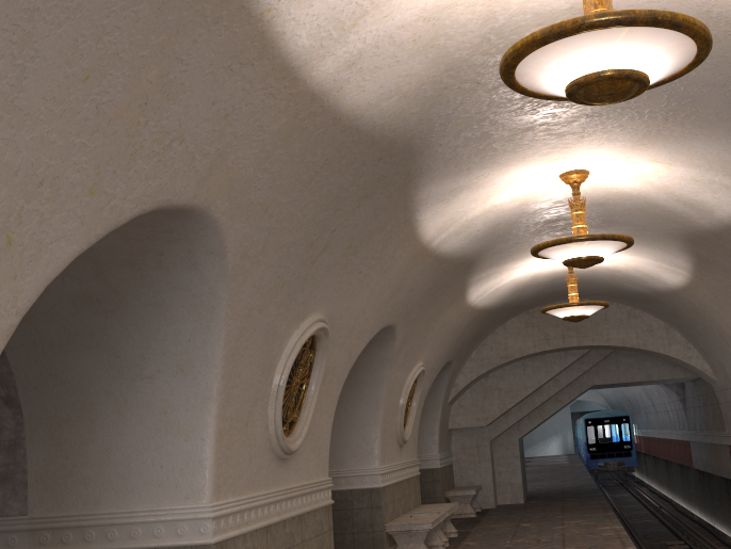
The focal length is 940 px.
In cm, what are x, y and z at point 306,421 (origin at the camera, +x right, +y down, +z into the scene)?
(-52, 130, 844)

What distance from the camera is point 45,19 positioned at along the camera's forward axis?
3355 millimetres

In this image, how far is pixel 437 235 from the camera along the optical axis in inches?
379

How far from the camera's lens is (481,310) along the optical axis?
50.8 feet

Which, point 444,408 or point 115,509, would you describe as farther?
point 444,408

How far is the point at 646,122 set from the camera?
7.62 meters

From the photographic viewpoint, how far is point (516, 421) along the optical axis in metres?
19.9

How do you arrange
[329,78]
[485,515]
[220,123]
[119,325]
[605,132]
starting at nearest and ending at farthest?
[220,123], [329,78], [119,325], [605,132], [485,515]

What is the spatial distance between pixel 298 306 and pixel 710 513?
18037 millimetres

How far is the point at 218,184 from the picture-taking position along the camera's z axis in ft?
17.1

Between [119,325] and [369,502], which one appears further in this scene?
[369,502]

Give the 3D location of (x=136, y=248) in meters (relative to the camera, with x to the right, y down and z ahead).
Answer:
(-1.36, -0.15, 5.75)

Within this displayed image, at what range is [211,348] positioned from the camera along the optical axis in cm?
631

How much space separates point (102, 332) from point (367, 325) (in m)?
3.92

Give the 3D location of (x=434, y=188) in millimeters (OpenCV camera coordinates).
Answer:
(599, -750, 8178)

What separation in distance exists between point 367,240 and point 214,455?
2.43 metres

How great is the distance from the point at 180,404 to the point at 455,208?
373 centimetres

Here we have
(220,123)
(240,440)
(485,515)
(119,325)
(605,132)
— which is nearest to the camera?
(220,123)

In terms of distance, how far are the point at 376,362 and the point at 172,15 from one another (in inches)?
329

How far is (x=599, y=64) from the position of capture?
421 centimetres

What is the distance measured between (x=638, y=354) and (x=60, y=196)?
1807 centimetres

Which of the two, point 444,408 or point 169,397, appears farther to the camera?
point 444,408

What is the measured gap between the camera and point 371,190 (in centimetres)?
721
